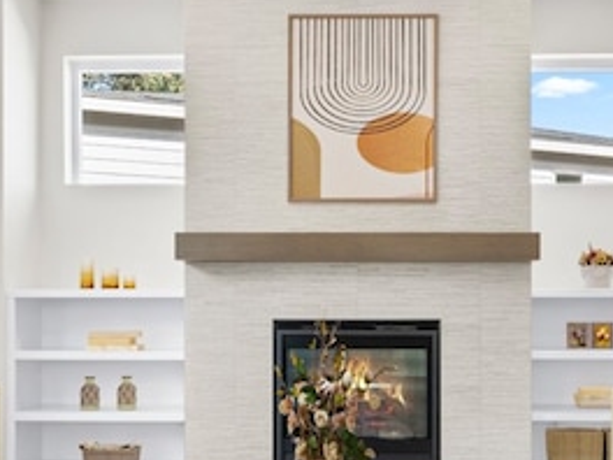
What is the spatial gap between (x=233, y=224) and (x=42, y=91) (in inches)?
67.8

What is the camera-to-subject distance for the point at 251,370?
5425 mm

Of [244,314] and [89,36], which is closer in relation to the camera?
[244,314]

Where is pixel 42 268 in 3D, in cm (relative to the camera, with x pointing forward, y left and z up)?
(637, 155, -23)

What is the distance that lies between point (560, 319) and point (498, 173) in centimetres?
114

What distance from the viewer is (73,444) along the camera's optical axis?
6199mm

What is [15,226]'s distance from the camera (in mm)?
5967

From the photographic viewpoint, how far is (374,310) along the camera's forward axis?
5408mm

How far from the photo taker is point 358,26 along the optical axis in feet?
18.2

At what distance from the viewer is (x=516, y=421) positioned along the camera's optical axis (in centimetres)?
533

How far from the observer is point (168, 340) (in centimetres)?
624

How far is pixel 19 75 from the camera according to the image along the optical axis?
614 centimetres

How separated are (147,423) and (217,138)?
174cm

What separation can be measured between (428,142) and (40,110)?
2.41 meters

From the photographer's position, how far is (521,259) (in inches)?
208

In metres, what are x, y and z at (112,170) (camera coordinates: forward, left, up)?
(6.47, 1.15, 0.35)

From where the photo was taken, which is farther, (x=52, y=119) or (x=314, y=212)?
(x=52, y=119)

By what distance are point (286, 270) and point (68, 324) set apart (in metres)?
1.53

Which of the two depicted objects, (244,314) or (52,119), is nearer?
(244,314)

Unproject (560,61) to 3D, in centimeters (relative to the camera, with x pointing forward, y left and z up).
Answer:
(630, -149, 98)

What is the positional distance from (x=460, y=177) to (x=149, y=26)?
217 centimetres
